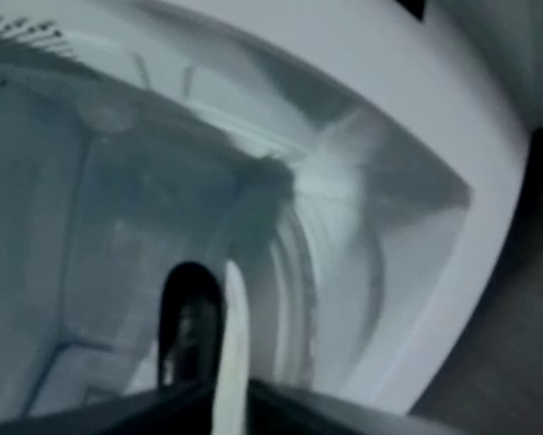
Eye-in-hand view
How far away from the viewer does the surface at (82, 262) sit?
22.5 cm

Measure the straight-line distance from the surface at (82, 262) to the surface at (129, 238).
6.1 cm

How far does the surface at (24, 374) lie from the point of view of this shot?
14.1 cm

